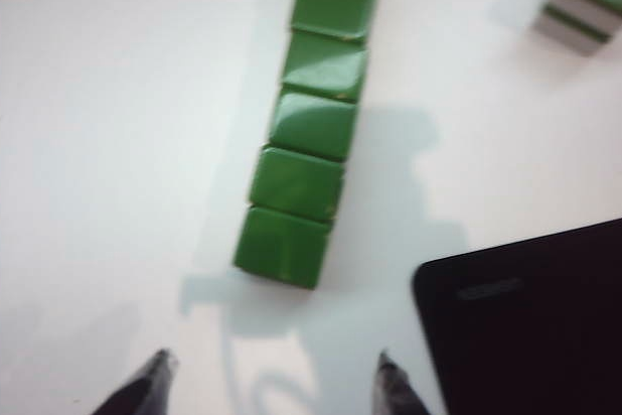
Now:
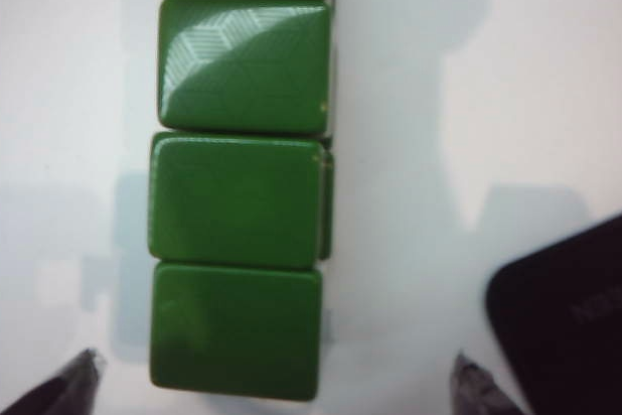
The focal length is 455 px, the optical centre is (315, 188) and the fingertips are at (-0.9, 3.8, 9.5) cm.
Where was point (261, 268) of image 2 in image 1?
[301, 217]
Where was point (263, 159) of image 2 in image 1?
[313, 166]
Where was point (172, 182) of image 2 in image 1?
[268, 168]
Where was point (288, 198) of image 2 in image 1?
[321, 187]
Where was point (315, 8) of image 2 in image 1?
[349, 106]
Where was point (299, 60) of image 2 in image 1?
[338, 126]
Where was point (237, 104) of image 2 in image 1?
[306, 139]
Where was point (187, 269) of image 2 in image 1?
[265, 211]
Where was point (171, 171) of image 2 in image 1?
[269, 163]
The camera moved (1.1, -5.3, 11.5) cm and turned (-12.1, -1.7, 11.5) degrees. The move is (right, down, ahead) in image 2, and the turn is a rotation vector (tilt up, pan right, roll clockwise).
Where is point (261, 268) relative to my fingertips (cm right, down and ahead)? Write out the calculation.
Same point in image 1: (301, 217)
Lens distortion: small
Corrected for the turn = (301, 217) rotated by (12.1, 1.7, -11.5) degrees = (311, 122)
Parallax in y = 122 - 268 = -146 px
Pixels from centre = 122 - 188 = -66 px
Depth = (focal length * move down - pixels from centre * move ahead) / parallax = (455 * (-5.3) - (-66) * 11.5) / (-146) = (-2411.5 - (-759)) / (-146) = -1652.5 / (-146) = 11.3 cm
Right of the camera = (x - centre x) * depth / focal length = (261 - 315) * 11.3 / 455 = -1.3 cm
Down from the camera = (y - centre y) * depth / focal length = (268 - 188) * 11.3 / 455 = 2.0 cm
From the fingertips = (right, down, depth) - fingertips = (-1.3, 2.0, 11.3) - (-0.9, 3.8, 9.5) = (-0.4, -1.8, 1.8) cm
Between the fingers? no
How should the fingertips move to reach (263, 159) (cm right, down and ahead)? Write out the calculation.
Same point in image 1: (313, 166)
Lens distortion: small
Corrected for the turn = (313, 166) rotated by (12.1, 1.7, -11.5) degrees = (312, 67)
Parallax in y = 67 - 159 = -92 px
Pixels from centre = 67 - 188 = -121 px
Depth = (focal length * move down - pixels from centre * move ahead) / parallax = (455 * (-5.3) - (-121) * 11.5) / (-92) = (-2411.5 - (-1391.5)) / (-92) = -1020 / (-92) = 11.1 cm
Right of the camera = (x - centre x) * depth / focal length = (263 - 315) * 11.1 / 455 = -1.3 cm
Down from the camera = (y - centre y) * depth / focal length = (159 - 188) * 11.1 / 455 = -0.7 cm
From the fingertips = (right, down, depth) - fingertips = (-1.3, -0.7, 11.1) - (-0.9, 3.8, 9.5) = (-0.4, -4.5, 1.6) cm
Between the fingers? no
